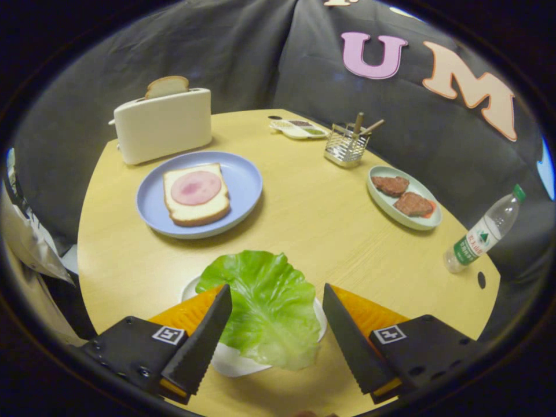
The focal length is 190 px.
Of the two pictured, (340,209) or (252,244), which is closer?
(252,244)

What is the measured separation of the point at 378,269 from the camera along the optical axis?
24.6 cm

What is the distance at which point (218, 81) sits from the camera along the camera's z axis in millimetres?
677

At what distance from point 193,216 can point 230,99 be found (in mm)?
841

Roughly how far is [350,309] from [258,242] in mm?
181

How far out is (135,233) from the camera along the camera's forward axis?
23.3cm

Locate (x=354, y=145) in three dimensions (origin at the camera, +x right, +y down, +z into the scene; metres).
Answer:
(0.171, -0.167, 0.385)

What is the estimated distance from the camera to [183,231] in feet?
0.783

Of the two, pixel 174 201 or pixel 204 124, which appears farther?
pixel 204 124

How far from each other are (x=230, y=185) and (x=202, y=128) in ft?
0.662

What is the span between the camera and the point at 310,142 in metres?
0.531

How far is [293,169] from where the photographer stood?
41.1 centimetres

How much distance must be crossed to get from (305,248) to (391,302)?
162 mm

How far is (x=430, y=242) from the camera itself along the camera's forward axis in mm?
287

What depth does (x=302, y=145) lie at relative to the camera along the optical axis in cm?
50.5

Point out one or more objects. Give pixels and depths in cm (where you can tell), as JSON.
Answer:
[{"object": "pale green oval dish", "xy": [390, 203]}, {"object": "plastic water bottle", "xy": [483, 237]}, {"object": "small condiment tray", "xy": [299, 129], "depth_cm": 55.9}, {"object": "round wooden table", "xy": [314, 220], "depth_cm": 30.8}, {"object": "blue plate", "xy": [242, 177], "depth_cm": 33.4}, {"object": "small white tray", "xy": [233, 359]}]

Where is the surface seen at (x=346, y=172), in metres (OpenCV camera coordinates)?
(0.162, -0.101, 0.428)

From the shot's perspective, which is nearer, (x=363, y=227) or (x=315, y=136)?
(x=363, y=227)
